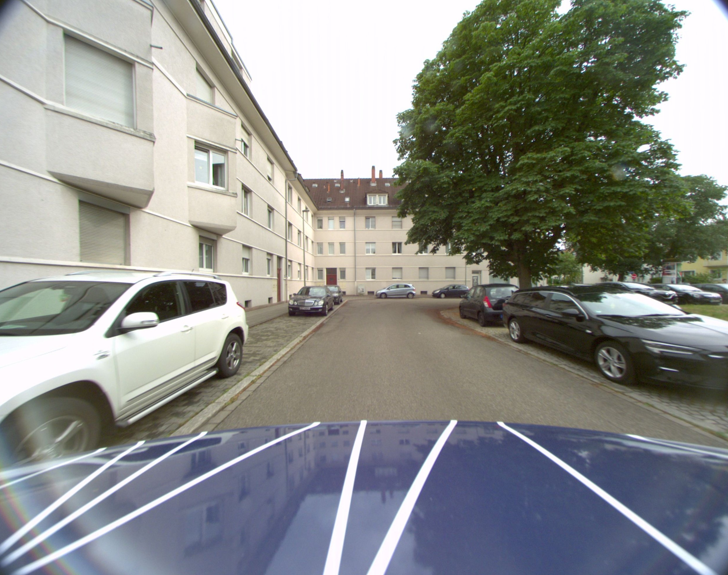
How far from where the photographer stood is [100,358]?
2323mm

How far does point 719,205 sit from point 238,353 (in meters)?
53.5

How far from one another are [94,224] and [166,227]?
6.69ft

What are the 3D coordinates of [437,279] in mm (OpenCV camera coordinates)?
(8735, -919, 31315)

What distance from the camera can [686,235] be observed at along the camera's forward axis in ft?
99.0

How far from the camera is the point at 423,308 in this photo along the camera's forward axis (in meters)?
17.7

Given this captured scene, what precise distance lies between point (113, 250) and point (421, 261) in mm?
28024

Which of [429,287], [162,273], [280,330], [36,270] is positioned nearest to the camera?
[36,270]

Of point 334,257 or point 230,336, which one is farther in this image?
point 334,257

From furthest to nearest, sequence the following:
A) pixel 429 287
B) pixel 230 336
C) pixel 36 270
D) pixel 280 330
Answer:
pixel 429 287
pixel 280 330
pixel 36 270
pixel 230 336

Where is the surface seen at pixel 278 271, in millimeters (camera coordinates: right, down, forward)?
(-5986, -1131, 18821)

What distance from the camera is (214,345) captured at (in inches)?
154

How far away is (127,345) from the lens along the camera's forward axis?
2415mm

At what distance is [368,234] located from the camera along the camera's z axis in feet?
105

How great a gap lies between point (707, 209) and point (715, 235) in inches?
251

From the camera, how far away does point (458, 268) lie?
31.3 meters

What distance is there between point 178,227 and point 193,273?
1.62 m

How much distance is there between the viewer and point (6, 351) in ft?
6.94

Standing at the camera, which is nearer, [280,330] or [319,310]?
[280,330]

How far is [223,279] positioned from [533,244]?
16.4 meters

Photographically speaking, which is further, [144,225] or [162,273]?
[162,273]

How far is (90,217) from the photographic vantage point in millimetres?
6047

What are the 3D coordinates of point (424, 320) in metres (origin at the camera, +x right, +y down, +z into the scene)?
(2.74, 1.51, 11.94)
